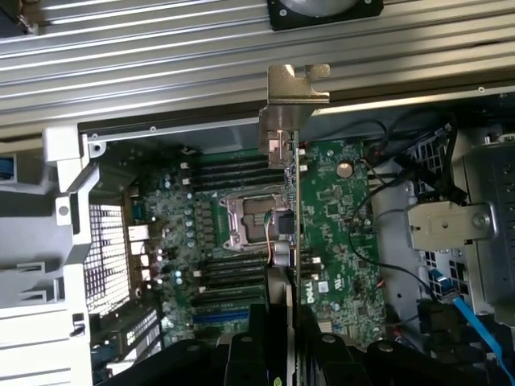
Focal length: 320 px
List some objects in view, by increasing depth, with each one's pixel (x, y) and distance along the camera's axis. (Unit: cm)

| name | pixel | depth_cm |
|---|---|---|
| metal drive bracket | [64, 148] | 26.4 |
| blue cable | [447, 286] | 29.0 |
| black cable | [446, 178] | 32.2 |
| metal drive bracket | [432, 227] | 32.2 |
| black cable | [402, 176] | 37.2 |

